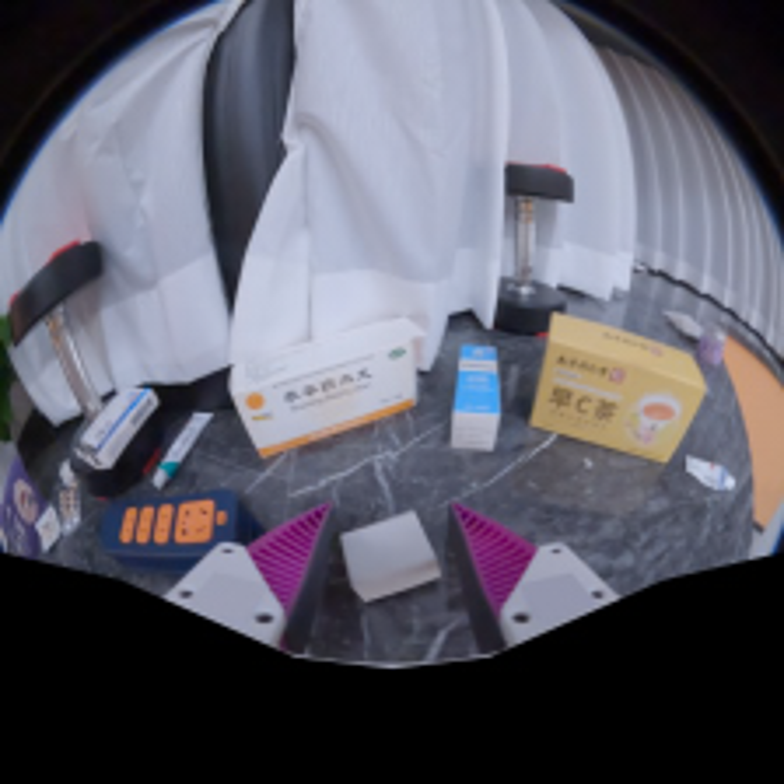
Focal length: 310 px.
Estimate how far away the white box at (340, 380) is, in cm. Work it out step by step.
Real size ≈ 17.1 cm
Edge pixels: (238, 415), (414, 356)
Apparent size = √((414 - 238)² + (415 - 356)²) = 186 px
Distance = focal length × real size / apparent size = 310 × 17.1 / 186 = 28.5 cm
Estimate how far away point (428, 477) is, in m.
0.25
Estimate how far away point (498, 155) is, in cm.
28.2
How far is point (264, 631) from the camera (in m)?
0.06
